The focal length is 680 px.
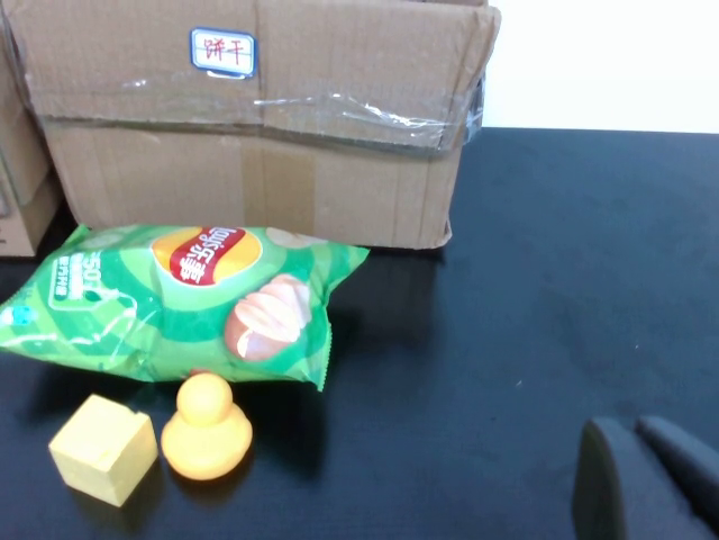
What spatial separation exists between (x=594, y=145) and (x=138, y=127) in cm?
42.3

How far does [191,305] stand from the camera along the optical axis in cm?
38.0

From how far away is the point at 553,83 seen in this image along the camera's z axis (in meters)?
0.664

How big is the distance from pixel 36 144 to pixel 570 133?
47.1 centimetres

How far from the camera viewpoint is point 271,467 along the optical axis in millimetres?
380

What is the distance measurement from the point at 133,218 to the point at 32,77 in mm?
117

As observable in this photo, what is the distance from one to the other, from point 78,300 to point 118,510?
12.0cm

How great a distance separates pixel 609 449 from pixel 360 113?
0.351 m

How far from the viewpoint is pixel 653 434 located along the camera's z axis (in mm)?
106

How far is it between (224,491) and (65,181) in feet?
0.835

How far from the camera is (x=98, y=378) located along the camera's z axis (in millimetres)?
419

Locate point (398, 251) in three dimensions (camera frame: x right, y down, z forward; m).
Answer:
(0.031, -0.026, 0.520)

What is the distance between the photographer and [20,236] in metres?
0.480

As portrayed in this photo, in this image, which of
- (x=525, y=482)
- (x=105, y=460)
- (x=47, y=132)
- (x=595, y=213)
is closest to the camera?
(x=105, y=460)

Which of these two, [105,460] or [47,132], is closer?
[105,460]

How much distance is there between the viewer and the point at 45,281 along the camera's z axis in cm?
39.8

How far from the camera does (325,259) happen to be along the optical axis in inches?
16.93

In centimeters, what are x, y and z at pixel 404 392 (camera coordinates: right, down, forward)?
(2.9, 6.7, 42.3)

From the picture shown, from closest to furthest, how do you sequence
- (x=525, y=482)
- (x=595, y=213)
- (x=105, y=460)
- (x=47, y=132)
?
1. (x=105, y=460)
2. (x=525, y=482)
3. (x=47, y=132)
4. (x=595, y=213)

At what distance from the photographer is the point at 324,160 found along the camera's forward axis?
458mm

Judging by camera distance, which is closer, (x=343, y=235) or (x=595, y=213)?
(x=343, y=235)

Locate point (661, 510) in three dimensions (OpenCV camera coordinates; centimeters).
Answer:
(3.8, 2.8, 8.5)

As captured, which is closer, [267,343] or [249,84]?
[267,343]
